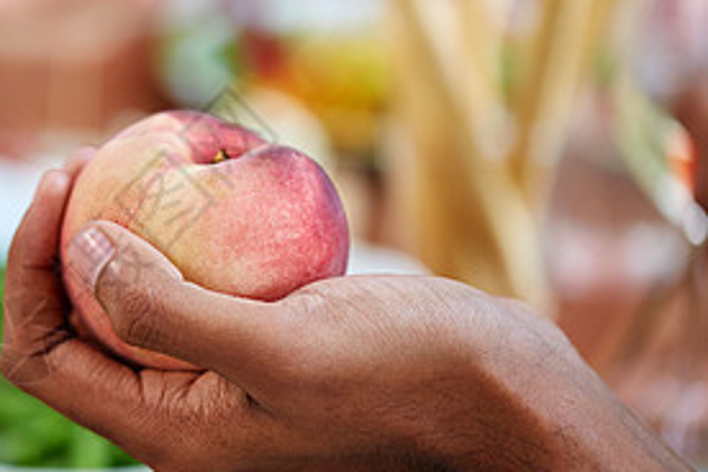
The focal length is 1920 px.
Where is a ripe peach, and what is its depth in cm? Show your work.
Pixel: (209, 211)
Edges: (67, 203), (345, 221)
Span in the image = sqrt((345 - 67)^2 + (221 - 203)^2) = 279 px
Real span ≈ 7.3 cm
Depth = focal length * real span / span in the image = 1920 * 7.3 / 279 = 50.2 cm
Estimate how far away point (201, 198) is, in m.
0.503
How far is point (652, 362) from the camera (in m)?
0.798
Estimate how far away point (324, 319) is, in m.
0.491
